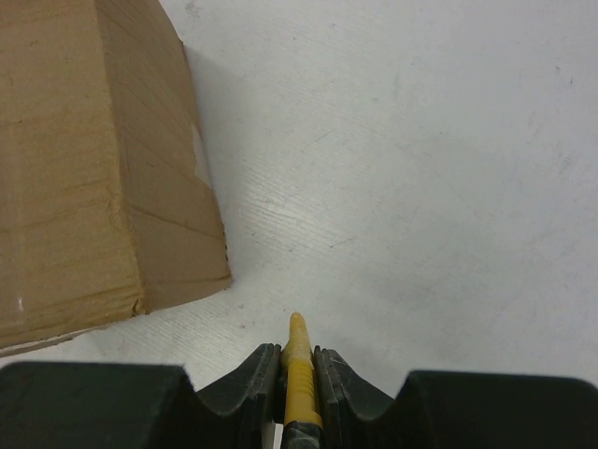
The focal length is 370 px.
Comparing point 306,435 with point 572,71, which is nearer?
point 306,435

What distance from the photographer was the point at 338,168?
328mm

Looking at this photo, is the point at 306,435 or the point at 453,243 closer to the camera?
the point at 306,435

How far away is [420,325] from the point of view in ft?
1.008

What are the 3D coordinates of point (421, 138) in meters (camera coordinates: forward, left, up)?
(0.327, -0.111, 0.075)

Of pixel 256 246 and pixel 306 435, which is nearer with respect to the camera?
pixel 306 435

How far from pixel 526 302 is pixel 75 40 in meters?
0.358

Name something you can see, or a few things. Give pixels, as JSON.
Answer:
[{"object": "box", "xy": [85, 159]}, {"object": "yellow utility knife", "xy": [299, 366]}]

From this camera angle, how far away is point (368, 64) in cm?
33.9

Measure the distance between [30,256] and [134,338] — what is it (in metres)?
0.188

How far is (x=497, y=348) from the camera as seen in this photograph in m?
0.302

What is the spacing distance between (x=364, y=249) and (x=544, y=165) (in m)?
0.174

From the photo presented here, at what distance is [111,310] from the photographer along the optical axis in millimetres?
148

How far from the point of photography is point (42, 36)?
16.6 centimetres

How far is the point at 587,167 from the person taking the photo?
12.46 inches

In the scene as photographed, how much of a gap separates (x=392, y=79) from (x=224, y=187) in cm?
18.3

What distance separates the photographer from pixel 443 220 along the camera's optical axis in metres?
0.317

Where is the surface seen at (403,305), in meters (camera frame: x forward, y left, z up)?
(0.310, -0.090, -0.069)
